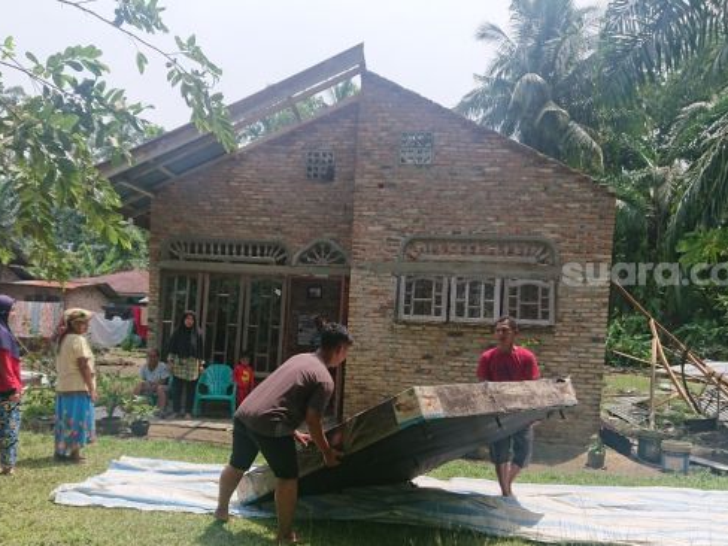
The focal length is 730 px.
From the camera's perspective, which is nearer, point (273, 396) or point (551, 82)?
point (273, 396)

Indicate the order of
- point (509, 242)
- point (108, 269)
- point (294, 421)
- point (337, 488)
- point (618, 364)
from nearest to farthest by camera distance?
point (294, 421)
point (337, 488)
point (509, 242)
point (618, 364)
point (108, 269)

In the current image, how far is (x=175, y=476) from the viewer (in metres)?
6.38

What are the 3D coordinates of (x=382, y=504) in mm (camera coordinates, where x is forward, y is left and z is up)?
(5581, -140, -1777)

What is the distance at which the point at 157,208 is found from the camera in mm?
11083

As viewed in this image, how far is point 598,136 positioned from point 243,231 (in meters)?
18.4

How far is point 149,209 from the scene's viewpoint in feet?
38.8

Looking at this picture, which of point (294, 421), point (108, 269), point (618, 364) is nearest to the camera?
point (294, 421)

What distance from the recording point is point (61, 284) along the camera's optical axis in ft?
13.6

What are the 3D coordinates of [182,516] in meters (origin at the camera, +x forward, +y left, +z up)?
(5.26, 1.33, -1.79)

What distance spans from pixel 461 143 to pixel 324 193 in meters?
2.22

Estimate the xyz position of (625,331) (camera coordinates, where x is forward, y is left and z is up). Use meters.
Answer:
(25.71, -9.00, -2.03)

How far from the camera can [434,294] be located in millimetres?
9757

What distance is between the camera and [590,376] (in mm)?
9384

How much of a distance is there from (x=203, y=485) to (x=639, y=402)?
1131 centimetres

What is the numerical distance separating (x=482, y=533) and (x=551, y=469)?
3372mm

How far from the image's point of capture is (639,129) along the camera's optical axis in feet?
81.9

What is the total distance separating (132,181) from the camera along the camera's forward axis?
10.4m

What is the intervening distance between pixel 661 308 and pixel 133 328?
1803 cm

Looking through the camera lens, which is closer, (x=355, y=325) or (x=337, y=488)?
(x=337, y=488)

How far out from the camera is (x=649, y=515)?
18.9 feet

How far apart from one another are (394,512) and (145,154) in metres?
6.09
